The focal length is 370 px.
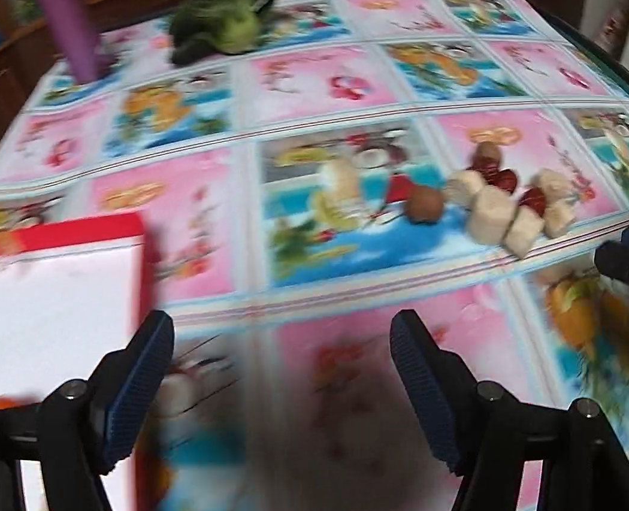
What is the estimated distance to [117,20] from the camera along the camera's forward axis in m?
0.89

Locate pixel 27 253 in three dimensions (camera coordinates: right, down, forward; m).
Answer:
(-0.197, 0.003, 0.199)

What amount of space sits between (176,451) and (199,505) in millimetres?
28

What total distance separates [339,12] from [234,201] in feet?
1.09

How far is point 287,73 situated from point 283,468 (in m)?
0.32

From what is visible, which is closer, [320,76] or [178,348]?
[178,348]

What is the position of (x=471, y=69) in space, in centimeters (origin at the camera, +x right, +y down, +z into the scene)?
(16.2, -18.0, 31.1)

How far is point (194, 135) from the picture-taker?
27.3cm

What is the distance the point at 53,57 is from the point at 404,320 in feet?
4.62

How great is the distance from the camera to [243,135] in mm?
267

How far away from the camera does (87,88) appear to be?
0.35m

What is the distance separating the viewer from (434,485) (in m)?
0.13

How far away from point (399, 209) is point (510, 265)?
0.07 m

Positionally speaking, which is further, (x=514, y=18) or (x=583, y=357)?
(x=514, y=18)

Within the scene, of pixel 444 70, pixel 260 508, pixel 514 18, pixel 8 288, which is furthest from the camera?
pixel 514 18

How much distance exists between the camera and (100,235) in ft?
0.66

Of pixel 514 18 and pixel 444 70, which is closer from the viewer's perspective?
pixel 444 70

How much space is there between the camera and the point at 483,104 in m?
0.28

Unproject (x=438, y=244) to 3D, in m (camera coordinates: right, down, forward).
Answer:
(0.072, -0.006, 0.204)

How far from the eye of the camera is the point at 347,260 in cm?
20.2

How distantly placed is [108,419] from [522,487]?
0.554ft

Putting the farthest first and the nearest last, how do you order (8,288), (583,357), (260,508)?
(8,288), (583,357), (260,508)

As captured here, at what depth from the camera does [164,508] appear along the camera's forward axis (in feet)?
0.43
